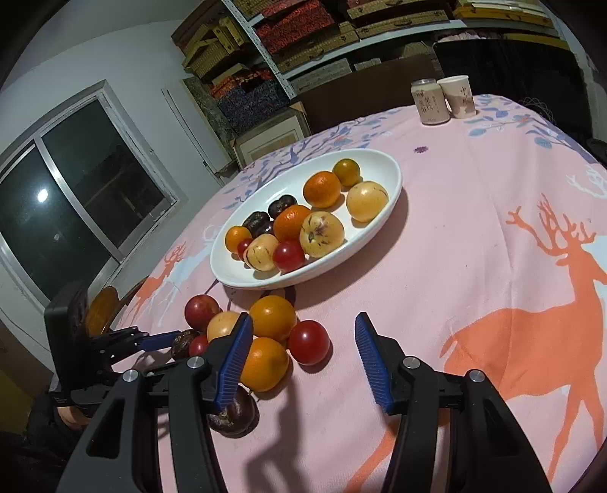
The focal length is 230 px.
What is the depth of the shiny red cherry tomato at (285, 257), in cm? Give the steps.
Physical size ≈ 2.9 cm
Endpoints: (274, 263), (302, 249)
Apparent size = sqrt((302 - 274)^2 + (263 - 249)^2) = 31 px
Depth = focal length * physical size / apparent size = 230 * 2.9 / 31 = 21.5 cm
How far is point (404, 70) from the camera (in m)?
0.843
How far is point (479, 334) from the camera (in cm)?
10.4
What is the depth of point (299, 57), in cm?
99.0
